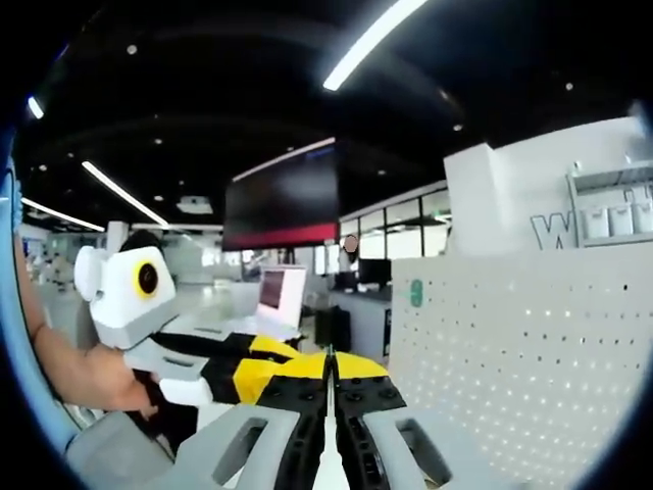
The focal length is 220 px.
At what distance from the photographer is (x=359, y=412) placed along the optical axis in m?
0.059

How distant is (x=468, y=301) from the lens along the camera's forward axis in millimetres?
230

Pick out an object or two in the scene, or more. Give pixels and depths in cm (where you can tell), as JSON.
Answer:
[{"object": "dark screen", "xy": [281, 199], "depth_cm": 72.0}, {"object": "pegboard", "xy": [520, 347]}, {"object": "green tag", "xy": [416, 294], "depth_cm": 31.8}]

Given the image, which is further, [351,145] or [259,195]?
[351,145]

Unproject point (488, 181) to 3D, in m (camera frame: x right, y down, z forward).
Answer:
(1.869, -0.851, 1.954)

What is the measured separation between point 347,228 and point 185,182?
401.2cm

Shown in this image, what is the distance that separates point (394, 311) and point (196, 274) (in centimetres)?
532.1

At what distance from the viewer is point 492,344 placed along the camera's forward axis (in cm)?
18.8

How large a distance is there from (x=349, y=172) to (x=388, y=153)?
2.779 feet

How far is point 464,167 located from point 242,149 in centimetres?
297.6

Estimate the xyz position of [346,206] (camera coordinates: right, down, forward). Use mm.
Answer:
(393, -1122, 5145)

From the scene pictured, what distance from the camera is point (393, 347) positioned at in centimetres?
35.9

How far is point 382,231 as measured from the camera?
478.2cm

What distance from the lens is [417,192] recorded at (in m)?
3.791

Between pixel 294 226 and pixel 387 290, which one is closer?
pixel 294 226

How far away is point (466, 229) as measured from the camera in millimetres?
2268

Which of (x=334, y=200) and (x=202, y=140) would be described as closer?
(x=334, y=200)

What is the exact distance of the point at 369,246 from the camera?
507.3cm
